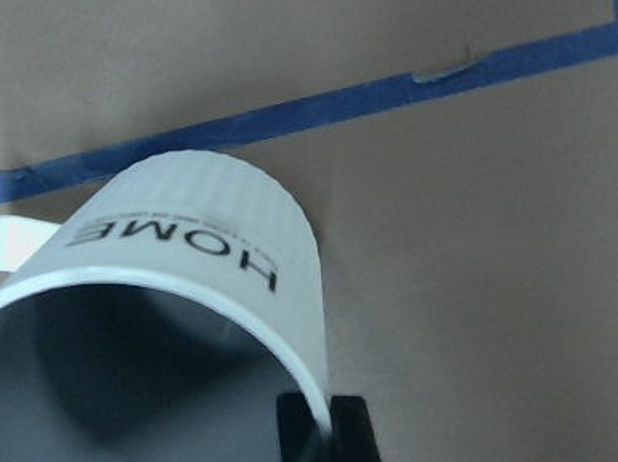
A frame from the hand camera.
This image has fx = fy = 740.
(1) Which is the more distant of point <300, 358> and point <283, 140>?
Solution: Comparing how far point <300, 358> and point <283, 140> are from the camera, the farther is point <283, 140>.
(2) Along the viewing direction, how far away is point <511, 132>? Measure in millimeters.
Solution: Point <511, 132> appears at a camera distance of 230 mm.
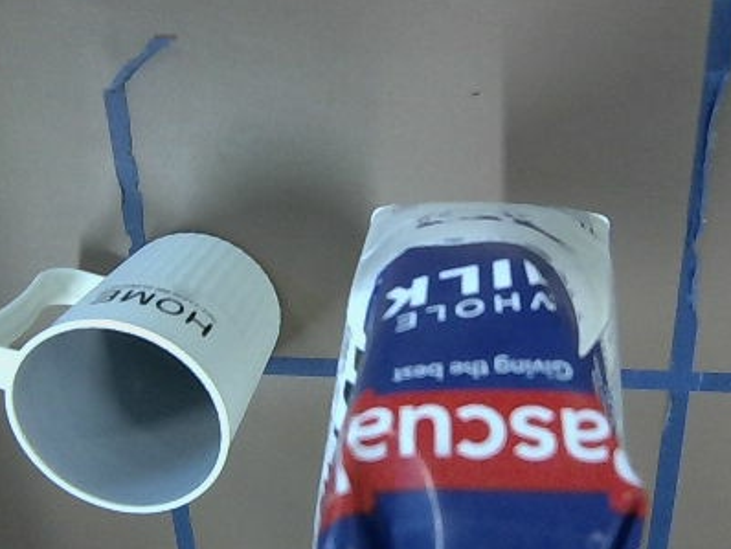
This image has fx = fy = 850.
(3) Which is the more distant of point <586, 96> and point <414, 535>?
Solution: Comparing how far point <586, 96> and point <414, 535> are from the camera, the farther is point <586, 96>.
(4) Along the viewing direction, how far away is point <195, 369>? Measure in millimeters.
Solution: Point <195, 369> appears at a camera distance of 299 mm.
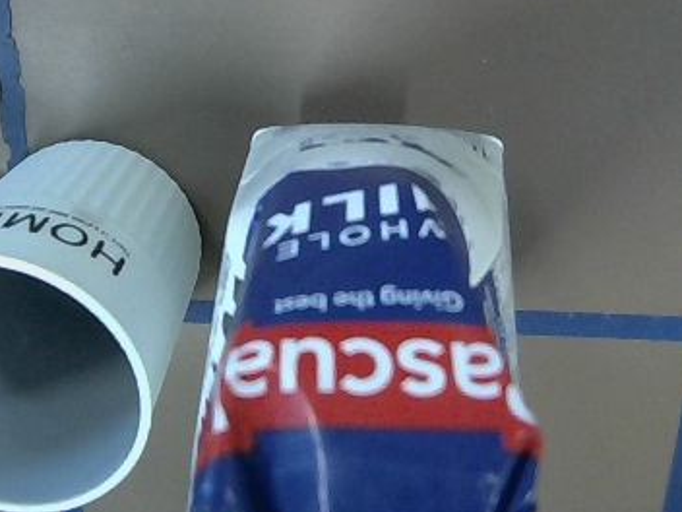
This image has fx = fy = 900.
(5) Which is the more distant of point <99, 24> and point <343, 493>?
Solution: Comparing how far point <99, 24> and point <343, 493> are from the camera, the farther is point <99, 24>.
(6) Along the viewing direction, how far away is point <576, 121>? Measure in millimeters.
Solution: Point <576, 121> appears at a camera distance of 292 mm.
